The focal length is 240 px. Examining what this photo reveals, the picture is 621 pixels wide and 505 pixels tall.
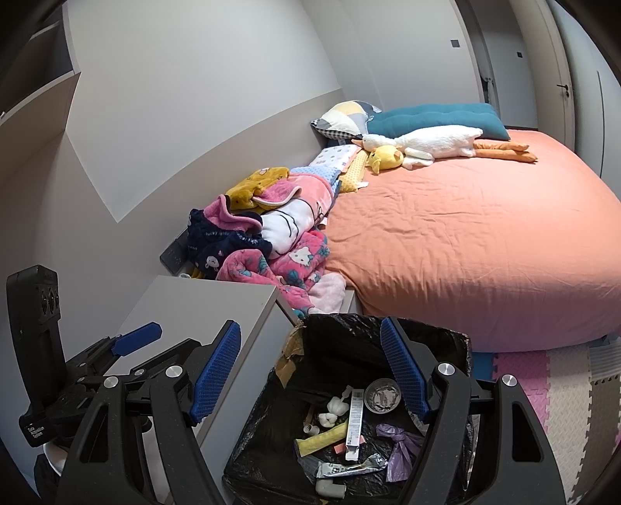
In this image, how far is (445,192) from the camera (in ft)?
2.915

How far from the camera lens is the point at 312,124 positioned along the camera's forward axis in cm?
153.1

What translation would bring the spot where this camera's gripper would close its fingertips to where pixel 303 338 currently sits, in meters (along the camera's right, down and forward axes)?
(-0.018, 0.119, 0.330)

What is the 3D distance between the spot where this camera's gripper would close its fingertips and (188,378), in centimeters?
7.5

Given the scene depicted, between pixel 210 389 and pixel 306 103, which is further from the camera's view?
pixel 306 103

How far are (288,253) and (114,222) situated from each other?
1.882 ft

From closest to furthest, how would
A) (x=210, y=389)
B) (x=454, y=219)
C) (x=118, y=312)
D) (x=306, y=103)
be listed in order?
(x=210, y=389)
(x=118, y=312)
(x=454, y=219)
(x=306, y=103)

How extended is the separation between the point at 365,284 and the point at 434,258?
9.52 inches

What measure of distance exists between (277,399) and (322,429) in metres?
0.173

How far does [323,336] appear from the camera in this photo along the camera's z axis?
1.494ft

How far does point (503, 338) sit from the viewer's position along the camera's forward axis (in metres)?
0.589

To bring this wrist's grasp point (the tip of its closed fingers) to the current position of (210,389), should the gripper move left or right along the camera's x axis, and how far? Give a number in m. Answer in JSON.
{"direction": "left", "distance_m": 0.039}

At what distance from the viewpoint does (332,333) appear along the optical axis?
0.440 m

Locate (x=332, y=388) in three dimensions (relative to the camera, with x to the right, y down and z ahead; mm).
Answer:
(46, 292, 492)

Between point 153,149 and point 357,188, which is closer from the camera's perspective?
point 153,149

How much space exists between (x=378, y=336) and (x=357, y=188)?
36.73 inches

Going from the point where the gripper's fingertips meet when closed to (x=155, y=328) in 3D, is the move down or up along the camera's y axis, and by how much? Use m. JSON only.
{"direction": "down", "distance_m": 0.032}

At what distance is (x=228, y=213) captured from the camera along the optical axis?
23.92 inches

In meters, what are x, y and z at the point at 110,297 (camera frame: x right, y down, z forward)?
(-0.581, 0.104, 0.495)

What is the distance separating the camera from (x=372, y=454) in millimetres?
357

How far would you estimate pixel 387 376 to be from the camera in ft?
1.510

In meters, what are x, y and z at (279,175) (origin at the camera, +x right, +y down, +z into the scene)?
(-0.133, -0.351, 0.917)

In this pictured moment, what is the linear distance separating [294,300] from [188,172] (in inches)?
23.66

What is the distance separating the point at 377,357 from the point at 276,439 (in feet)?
0.860

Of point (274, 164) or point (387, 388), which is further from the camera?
point (274, 164)

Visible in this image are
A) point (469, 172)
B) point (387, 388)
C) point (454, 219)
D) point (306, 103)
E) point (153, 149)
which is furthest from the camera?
point (306, 103)

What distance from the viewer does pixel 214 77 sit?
757 millimetres
